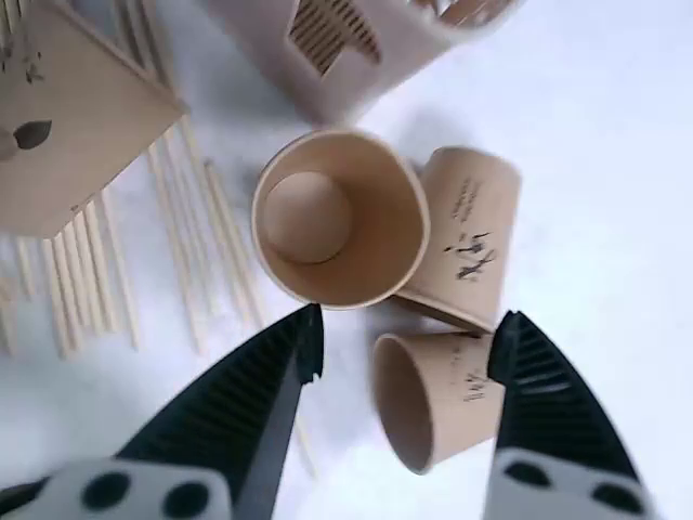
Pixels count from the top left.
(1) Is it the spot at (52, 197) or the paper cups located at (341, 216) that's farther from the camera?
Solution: The paper cups located at (341, 216).
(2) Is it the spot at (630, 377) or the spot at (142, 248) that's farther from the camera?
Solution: The spot at (630, 377).
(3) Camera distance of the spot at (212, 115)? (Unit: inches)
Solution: About 10.6 inches.
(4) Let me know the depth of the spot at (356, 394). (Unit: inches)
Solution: About 12.0 inches.
